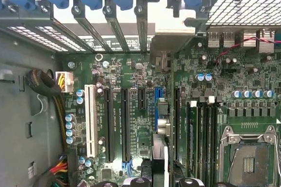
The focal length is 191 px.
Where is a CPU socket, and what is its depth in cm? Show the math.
Position in the image: (248, 165)
Endpoints: (219, 161), (278, 161)
Apparent size = 278 - 219 = 59 px
Real size ≈ 7.8 cm
Distance = focal length × real size / apparent size = 191 × 7.8 / 59 = 25.3 cm
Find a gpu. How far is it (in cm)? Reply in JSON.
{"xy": [161, 172], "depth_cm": 12.8}
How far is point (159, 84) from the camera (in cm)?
23.5
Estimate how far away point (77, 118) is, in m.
0.234
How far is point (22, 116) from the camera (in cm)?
16.8
